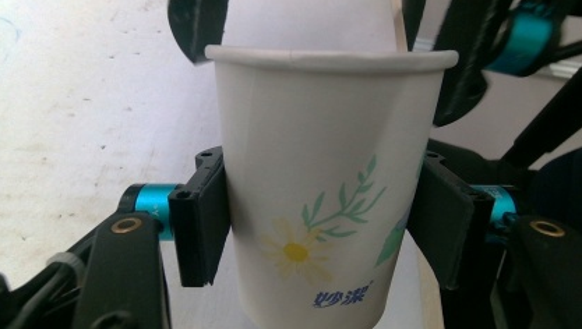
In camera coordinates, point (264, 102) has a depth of 6 cm.
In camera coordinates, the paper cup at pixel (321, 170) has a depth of 6 cm.
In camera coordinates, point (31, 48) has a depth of 23 cm.
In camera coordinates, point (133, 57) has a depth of 23 cm.
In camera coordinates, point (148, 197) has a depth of 8 cm.
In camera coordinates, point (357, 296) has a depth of 8 cm.
